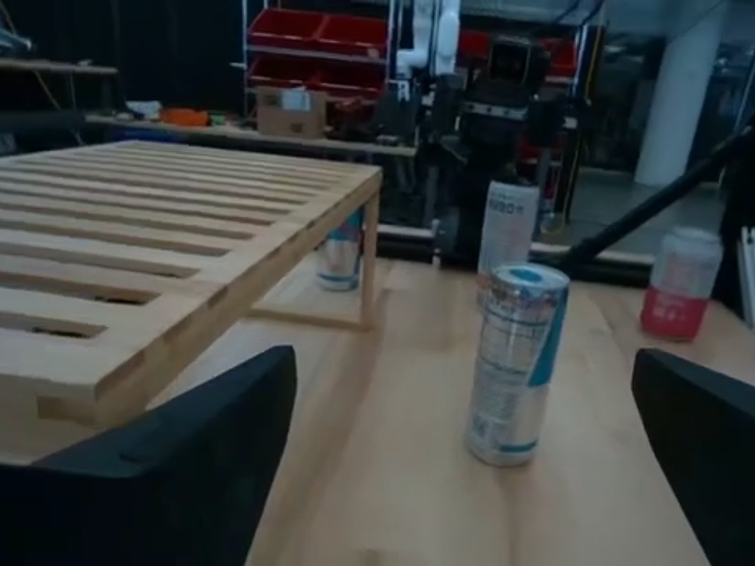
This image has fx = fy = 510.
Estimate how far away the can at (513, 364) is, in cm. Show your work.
Real span ≈ 5.0 cm
Edges: (476, 357), (551, 371)
Span in pixels = √((551 − 476)² + (371 − 357)²) = 76 px
Depth = focal length × real span / span in pixels = 510 × 5.0 / 76 = 33.6 cm
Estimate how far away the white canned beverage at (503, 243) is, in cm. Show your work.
Real span ≈ 5.3 cm
Edges: (482, 240), (528, 248)
Span in pixels = √((528 − 482)² + (248 − 240)²) = 47 px
Depth = focal length × real span / span in pixels = 510 × 5.3 / 47 = 57.5 cm
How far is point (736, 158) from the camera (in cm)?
66.8
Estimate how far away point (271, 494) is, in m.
0.308
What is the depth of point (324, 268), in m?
0.626
